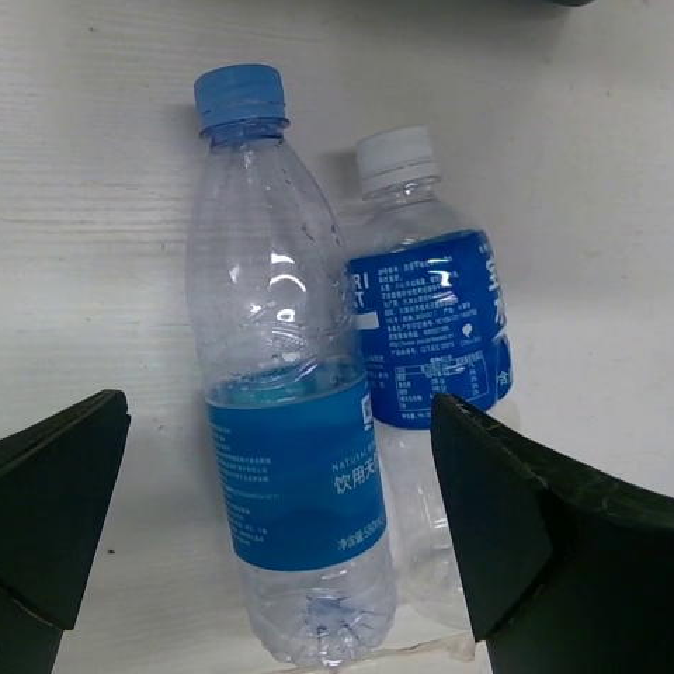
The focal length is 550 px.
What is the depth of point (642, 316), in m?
0.31
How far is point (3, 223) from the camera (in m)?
0.21
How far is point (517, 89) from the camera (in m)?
0.27
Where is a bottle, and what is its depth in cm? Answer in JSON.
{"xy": [270, 298], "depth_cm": 19.9}
